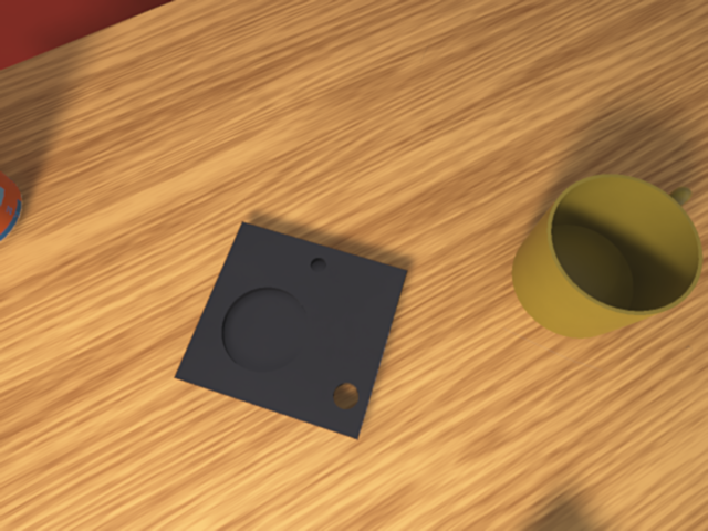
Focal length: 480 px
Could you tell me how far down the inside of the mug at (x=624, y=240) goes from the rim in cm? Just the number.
6

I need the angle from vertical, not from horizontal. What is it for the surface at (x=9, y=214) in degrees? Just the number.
0

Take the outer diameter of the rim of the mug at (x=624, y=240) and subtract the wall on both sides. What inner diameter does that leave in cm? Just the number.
8

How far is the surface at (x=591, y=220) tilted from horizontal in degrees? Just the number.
88

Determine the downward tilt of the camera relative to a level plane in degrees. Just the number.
70

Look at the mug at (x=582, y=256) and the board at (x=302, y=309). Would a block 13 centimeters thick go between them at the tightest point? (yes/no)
no

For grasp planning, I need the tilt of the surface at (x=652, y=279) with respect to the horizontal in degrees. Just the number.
89

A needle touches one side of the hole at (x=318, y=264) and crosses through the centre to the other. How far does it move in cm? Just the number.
1

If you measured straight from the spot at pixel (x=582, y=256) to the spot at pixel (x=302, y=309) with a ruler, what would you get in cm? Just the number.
19

